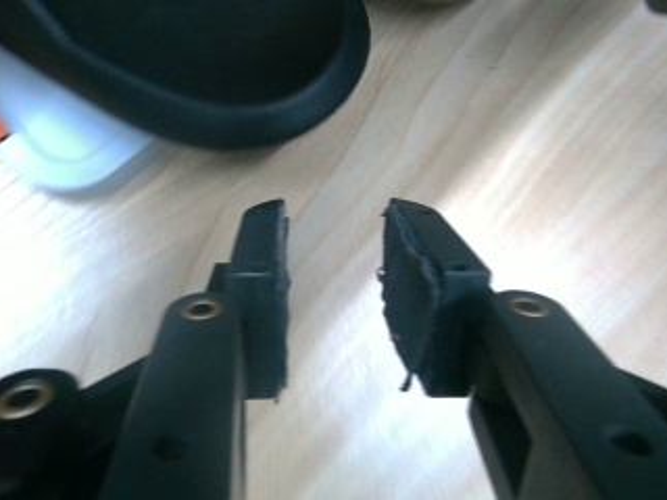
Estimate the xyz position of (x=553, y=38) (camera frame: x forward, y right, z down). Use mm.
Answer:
(195, 92, -89)

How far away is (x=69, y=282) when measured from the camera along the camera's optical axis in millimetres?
143

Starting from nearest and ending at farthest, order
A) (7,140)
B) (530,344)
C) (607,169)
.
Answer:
1. (530,344)
2. (7,140)
3. (607,169)

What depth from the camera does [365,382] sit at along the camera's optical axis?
0.505 ft

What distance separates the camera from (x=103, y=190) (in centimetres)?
15.0

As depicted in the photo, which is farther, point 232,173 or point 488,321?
point 232,173

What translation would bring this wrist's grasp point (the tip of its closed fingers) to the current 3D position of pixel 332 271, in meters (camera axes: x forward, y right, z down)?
(0.051, 0.001, 0.012)

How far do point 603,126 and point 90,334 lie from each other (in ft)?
0.688

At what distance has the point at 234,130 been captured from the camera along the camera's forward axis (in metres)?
0.128

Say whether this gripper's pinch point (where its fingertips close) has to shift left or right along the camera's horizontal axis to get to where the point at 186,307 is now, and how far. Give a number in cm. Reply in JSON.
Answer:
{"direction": "left", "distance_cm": 2.3}

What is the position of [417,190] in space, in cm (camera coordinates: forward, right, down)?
(17.1, 3.1, -2.2)

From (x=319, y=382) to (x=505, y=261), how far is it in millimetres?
82

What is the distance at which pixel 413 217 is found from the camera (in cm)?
10.6

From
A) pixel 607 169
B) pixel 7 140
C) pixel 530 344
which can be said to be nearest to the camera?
pixel 530 344

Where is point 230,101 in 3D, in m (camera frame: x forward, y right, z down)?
(0.129, -0.030, -0.043)

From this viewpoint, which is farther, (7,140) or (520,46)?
(520,46)

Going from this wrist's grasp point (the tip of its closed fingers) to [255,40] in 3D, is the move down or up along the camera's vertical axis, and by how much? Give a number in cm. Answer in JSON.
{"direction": "up", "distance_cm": 6.0}

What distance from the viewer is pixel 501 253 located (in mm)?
172

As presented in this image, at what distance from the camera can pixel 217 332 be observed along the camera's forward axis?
7.1 centimetres

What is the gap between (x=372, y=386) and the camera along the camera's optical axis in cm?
15.4

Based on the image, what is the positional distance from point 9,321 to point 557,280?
0.625 ft

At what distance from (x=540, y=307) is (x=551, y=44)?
0.158 m

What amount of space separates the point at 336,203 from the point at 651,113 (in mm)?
141

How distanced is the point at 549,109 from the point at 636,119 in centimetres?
3.9

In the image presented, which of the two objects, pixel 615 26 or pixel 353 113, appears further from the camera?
pixel 615 26

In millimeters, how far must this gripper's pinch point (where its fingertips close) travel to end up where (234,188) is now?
63

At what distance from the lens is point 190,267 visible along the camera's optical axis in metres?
0.151
